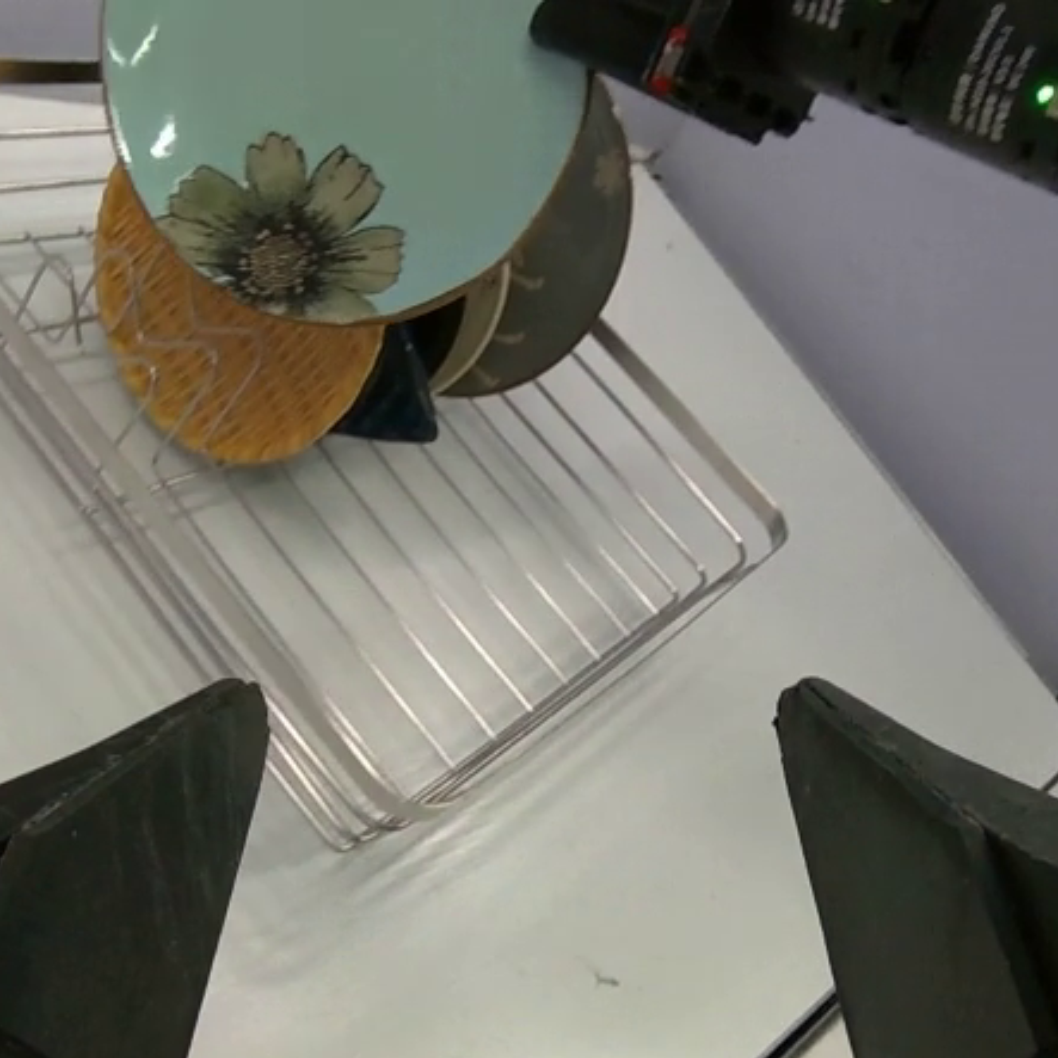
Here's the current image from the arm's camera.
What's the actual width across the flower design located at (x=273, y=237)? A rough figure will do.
8 centimeters
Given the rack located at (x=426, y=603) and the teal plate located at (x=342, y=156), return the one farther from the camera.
The rack is the more distant one.
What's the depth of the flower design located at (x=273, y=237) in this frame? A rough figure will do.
That's 37 centimeters.
